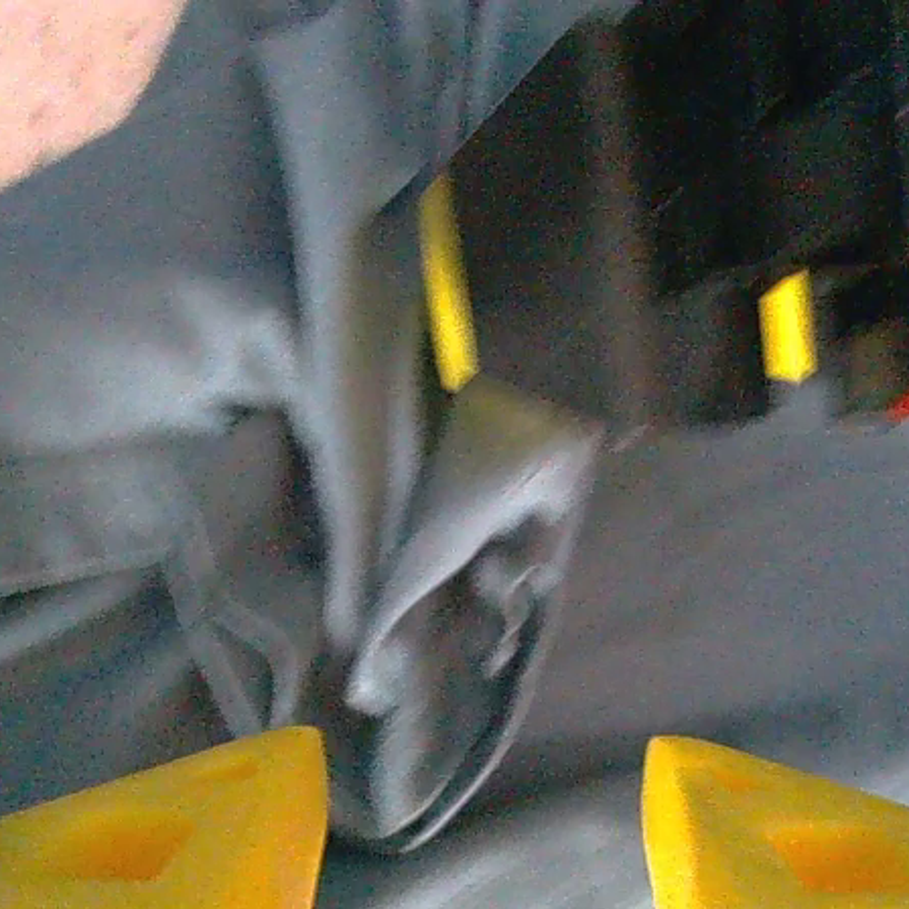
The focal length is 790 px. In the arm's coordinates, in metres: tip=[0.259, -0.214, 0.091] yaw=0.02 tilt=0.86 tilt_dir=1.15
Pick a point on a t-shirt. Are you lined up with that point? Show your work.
T-shirt: pixel (455, 611)
Going straight down, the gripper lands at: (314, 750)
Offset right in the image ≈ 0.025 m
Offset up in the image ≈ 0.029 m
Image right, in the arm's axes = (cos(yaw), sin(yaw)) = (cos(0.02), sin(0.02)) = (1.000, 0.020)
Image up, in the arm's axes = (-sin(yaw), cos(yaw)) = (-0.020, 1.000)
Move = offset right × image right + offset up × image up = 0.025 × (1.000, 0.020) + 0.029 × (-0.020, 1.000) = (0.024, 0.030) m
New position = tip + move = (0.259, -0.214) + (0.024, 0.030) = (0.283, -0.184) m
Distance to move = √(0.024² + 0.030²) = 0.038 m
Lined up (within 0.02 m)? 0.038 ≥ 0.02, so no
